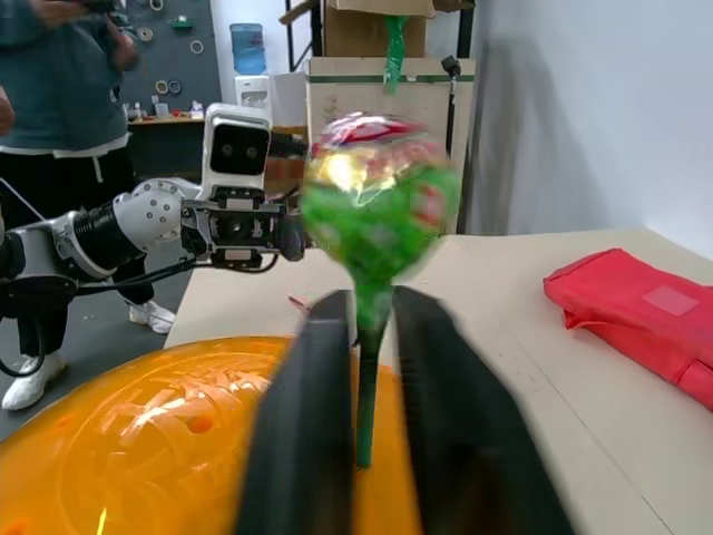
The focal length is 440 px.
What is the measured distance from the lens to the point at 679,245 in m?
0.697

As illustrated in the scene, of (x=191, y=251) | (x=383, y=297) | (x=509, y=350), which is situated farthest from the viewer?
(x=509, y=350)

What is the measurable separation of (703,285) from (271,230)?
0.524 metres

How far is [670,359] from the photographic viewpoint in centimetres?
41.6

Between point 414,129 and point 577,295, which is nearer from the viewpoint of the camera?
point 414,129

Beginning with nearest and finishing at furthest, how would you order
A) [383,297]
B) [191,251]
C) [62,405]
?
[383,297]
[62,405]
[191,251]

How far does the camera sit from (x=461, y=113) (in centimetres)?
109.3

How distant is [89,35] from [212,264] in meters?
1.111

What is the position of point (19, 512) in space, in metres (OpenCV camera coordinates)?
(-0.075, 0.056, 0.098)

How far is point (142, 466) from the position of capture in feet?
0.335

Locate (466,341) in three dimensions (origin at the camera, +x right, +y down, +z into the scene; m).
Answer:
(0.022, 0.014, 0.082)

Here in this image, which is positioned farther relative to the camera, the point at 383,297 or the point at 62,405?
the point at 62,405

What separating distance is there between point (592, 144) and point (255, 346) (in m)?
0.946

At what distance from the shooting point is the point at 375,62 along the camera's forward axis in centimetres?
101.0

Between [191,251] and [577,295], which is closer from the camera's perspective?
[191,251]

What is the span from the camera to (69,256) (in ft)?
1.213

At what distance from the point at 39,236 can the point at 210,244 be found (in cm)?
16.0

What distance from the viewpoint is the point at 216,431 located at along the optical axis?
11.2 centimetres

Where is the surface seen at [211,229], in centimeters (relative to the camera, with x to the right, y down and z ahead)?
(-9.9, -2.6, 31.5)

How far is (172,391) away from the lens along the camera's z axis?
0.128 metres

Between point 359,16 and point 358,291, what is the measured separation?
3.528 ft

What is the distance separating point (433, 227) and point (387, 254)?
11 millimetres

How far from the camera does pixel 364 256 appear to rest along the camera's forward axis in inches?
3.40
